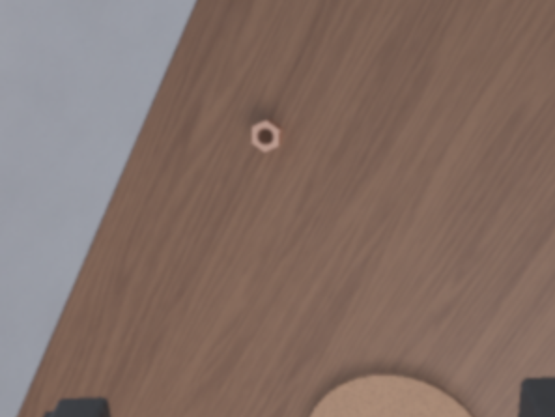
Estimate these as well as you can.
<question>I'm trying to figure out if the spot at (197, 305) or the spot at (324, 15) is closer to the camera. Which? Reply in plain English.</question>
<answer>The closer one is the spot at (324, 15).</answer>
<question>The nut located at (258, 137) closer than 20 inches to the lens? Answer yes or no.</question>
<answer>Yes.</answer>
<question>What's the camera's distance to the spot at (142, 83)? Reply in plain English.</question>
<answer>It's roughly 43.2 inches from the lens.</answer>
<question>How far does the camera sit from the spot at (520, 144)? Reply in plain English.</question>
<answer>I'd say 12.4 inches.</answer>
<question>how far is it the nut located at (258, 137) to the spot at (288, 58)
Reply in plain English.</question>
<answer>Just about 1.5 inches.</answer>
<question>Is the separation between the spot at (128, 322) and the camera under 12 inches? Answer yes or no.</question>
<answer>No.</answer>
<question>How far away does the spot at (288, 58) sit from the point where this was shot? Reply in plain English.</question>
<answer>I'd say 13.2 inches.</answer>
